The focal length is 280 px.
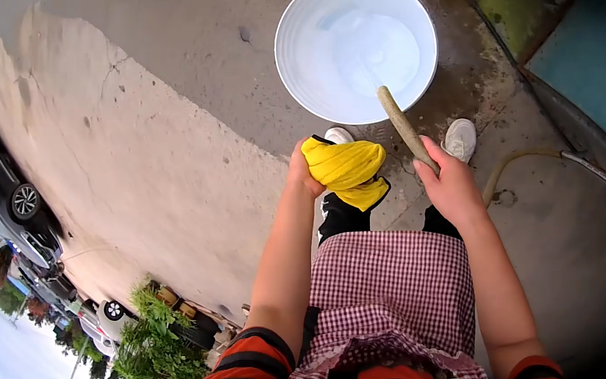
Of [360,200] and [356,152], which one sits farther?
[360,200]

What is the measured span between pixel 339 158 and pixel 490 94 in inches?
24.18

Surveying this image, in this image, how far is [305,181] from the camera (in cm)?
45.0

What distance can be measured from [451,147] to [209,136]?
0.97 m

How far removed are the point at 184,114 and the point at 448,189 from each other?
3.780 ft

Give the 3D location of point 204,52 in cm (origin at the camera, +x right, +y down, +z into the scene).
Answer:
(-39.3, -53.9, 93.1)

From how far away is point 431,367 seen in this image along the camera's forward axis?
214 mm

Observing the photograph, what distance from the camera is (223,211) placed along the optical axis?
141.5 cm

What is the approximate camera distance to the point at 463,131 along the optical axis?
2.305 ft

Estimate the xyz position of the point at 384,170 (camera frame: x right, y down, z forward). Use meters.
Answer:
(0.291, -0.071, 0.956)

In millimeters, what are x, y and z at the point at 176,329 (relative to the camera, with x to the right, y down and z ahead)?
(-1690, 1765, 2955)

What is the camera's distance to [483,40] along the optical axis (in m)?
0.60

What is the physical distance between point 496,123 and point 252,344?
87.9 centimetres

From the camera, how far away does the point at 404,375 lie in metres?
0.19

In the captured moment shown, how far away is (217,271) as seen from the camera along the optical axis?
1894mm

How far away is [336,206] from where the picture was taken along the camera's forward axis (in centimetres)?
76.3

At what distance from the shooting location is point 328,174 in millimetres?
440

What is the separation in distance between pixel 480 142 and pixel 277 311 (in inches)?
31.71

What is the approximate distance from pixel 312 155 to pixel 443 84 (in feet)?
1.76
